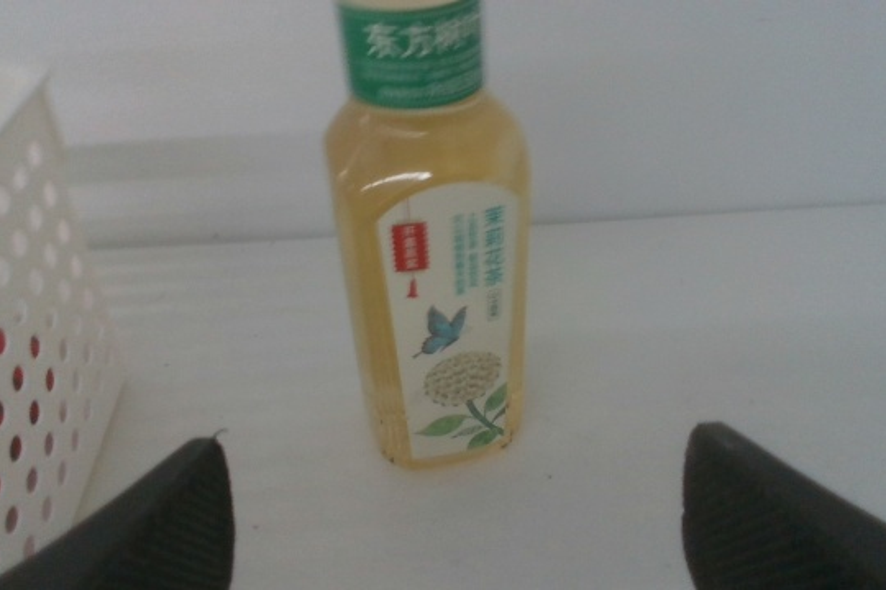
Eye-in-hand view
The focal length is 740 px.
remaining stroke from the fingertips to the bottle at x=432, y=281: 5 inches.
